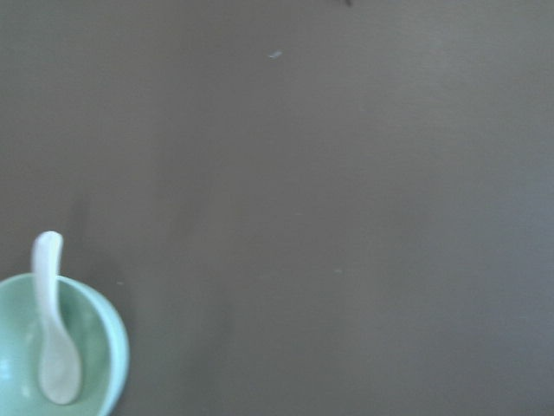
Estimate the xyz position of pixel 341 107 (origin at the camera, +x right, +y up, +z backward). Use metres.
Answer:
(0.054, 0.084, -0.339)

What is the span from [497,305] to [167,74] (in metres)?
0.336

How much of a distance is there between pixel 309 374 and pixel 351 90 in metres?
0.234

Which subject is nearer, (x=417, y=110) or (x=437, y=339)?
(x=437, y=339)

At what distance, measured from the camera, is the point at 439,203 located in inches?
12.49

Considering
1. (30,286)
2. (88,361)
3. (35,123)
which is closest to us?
(30,286)

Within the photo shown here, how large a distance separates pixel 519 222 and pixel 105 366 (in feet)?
1.119

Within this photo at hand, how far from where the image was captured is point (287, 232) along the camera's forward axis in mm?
329

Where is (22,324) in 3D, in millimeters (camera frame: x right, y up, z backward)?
(-207, -95, -323)

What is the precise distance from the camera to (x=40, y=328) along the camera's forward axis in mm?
332

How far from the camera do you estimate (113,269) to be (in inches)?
13.58

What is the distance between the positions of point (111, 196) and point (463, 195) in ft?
0.975

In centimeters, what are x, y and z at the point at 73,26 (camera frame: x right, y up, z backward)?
(-20.0, 17.6, -38.9)

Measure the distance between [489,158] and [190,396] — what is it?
0.305 m

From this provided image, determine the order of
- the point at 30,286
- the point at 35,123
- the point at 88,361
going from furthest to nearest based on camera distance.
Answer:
the point at 35,123 → the point at 88,361 → the point at 30,286

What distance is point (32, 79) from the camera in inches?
15.19

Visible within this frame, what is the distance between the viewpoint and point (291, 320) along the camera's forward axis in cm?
31.8

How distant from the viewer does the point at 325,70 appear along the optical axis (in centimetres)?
34.6

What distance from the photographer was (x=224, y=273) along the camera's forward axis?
331 millimetres

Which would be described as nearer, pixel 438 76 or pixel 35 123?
pixel 438 76

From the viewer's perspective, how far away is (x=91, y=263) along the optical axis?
34.8 centimetres

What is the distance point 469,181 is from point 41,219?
1.211 feet

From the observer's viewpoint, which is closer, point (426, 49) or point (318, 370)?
point (318, 370)
